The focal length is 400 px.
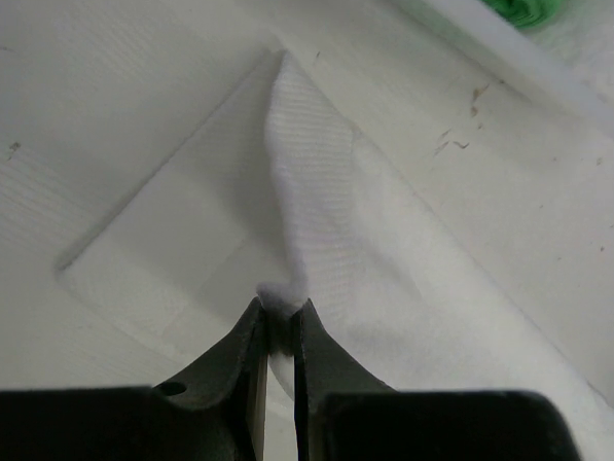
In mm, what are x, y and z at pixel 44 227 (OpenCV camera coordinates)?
(-151, -1, 228)

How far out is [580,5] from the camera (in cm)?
23.6

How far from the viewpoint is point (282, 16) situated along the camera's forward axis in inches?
9.68

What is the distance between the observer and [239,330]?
107 millimetres

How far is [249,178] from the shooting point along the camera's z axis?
0.873 feet

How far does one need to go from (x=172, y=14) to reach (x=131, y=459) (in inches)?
9.51

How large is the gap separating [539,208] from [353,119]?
22.6 centimetres

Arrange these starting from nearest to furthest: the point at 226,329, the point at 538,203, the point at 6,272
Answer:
the point at 6,272, the point at 226,329, the point at 538,203

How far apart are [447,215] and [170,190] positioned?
22.6 centimetres

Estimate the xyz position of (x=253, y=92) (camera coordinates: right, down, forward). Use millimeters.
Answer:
(-33, -87, 252)

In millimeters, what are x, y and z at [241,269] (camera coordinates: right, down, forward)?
(-46, 27, 282)

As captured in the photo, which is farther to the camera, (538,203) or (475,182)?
(538,203)

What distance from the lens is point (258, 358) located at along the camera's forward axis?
0.335 ft

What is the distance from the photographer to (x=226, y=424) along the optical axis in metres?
0.061

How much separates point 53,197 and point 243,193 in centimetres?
11.0

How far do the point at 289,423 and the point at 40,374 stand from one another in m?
0.194

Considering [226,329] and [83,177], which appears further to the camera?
[226,329]

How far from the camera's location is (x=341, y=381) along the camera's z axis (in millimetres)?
75

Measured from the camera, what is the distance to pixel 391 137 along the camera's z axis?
300 millimetres

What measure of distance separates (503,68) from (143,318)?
298mm

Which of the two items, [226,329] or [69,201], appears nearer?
[69,201]

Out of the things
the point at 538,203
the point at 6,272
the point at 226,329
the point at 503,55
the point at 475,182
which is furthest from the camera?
the point at 538,203

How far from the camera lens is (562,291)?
44.0 centimetres
